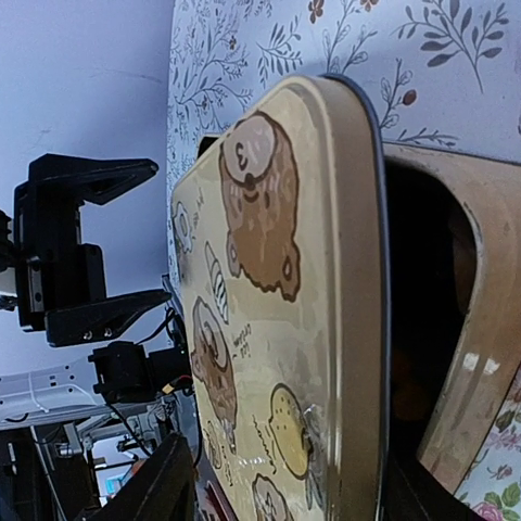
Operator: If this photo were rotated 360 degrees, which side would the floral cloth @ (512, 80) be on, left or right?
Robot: Right.
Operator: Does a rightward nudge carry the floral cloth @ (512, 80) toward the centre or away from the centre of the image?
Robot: Away from the centre.
